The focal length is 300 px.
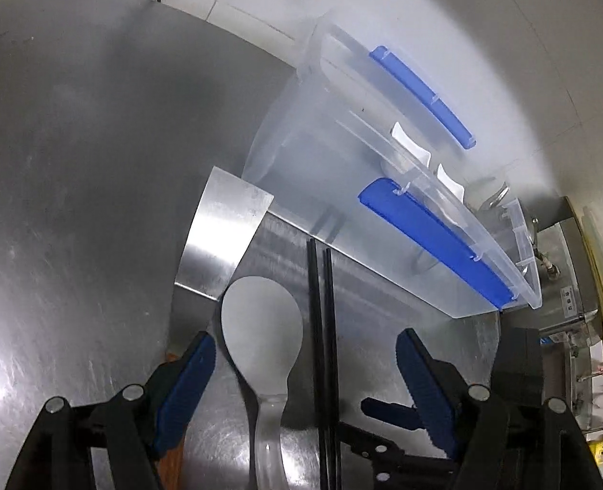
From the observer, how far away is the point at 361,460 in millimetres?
224

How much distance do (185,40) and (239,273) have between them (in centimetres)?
33.7

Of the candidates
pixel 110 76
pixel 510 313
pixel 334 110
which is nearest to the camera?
pixel 334 110

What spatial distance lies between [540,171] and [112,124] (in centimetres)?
71.8

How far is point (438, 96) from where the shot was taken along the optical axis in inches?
16.62

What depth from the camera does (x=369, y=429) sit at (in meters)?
0.243

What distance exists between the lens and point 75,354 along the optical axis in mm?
144

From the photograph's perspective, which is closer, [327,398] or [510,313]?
[327,398]

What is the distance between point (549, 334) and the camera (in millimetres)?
447

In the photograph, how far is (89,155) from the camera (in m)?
0.198

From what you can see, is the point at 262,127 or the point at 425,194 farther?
the point at 262,127

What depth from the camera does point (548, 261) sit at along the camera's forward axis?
0.473 meters

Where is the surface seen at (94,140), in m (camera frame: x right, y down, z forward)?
(-0.182, -0.096, 0.204)

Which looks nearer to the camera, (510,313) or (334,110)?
(334,110)

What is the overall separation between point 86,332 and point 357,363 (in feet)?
0.774

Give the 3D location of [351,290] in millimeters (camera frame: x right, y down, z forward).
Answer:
(52, 46, 298)

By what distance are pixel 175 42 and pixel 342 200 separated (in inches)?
12.42

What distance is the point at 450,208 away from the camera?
0.648ft

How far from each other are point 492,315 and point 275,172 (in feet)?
1.741

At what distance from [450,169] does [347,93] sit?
0.260 m

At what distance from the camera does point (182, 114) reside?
266 millimetres

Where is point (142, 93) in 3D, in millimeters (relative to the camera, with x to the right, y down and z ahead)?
(-165, -162, 248)

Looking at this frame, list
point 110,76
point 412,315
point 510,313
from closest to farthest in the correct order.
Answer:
point 110,76 < point 412,315 < point 510,313
